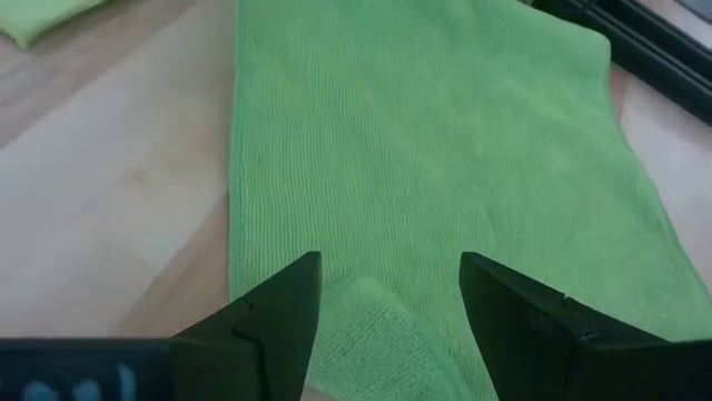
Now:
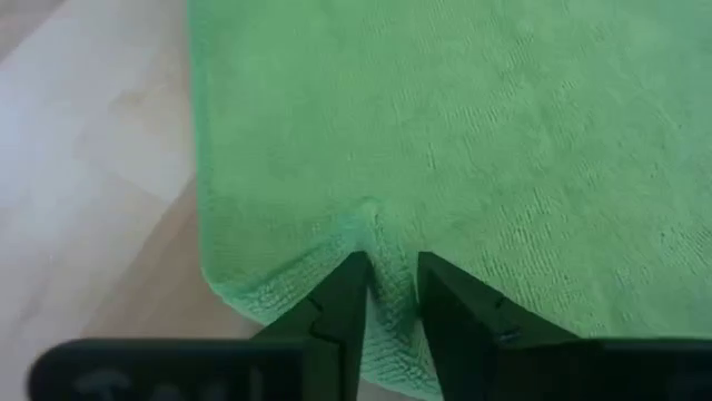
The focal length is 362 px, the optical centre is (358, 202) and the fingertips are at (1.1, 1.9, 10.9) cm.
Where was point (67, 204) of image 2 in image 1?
[64, 267]
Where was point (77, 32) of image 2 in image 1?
[89, 116]
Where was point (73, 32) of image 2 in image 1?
[86, 116]
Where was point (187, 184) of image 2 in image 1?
[175, 255]
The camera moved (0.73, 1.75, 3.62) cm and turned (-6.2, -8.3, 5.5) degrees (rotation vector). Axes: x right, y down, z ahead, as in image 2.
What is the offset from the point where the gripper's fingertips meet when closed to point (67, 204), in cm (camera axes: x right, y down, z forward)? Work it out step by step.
Match in image 1: (64, 267)
Lens distortion: small
Corrected for the turn = (64, 267) rotated by (6.2, 8.3, -5.5) degrees = (151, 245)
Shift in x = 151 − 67 = 84 px
Pixels from centre = 151 − 358 = -207 px
Depth = (focal length × move right − pixels from centre × move ahead) / shift = (362 × 0.73 − (-207) × 3.62) / 84 = (264.26 − (-749.34)) / 84 = 1013.6 / 84 = 12.1 cm
Right of the camera ≈ -9.9 cm
Down from the camera ≈ 0.1 cm
Offset = (right, down, depth) − fingertips = (-9.9, 0.1, 12.1) − (1.1, 1.9, 10.9) = (-11.0, -1.8, 1.2) cm
Is that point where the fingertips would close? no
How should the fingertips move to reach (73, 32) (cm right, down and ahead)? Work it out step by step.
Match in image 1: (86, 116)
Lens distortion: small
Corrected for the turn = (86, 116) rotated by (6.2, 8.3, -5.5) degrees = (147, 106)
Shift in x = 147 − 73 = 74 px
Pixels from centre = 147 − 358 = -211 px
Depth = (focal length × move right − pixels from centre × move ahead) / shift = (362 × 0.73 − (-211) × 3.62) / 74 = (264.26 − (-763.82)) / 74 = 1028.08 / 74 = 13.9 cm
Right of the camera ≈ -11.1 cm
Down from the camera ≈ -6.6 cm
Offset = (right, down, depth) − fingertips = (-11.1, -6.6, 13.9) − (1.1, 1.9, 10.9) = (-12.2, -8.5, 3.0) cm
Is that point where the fingertips would close? no
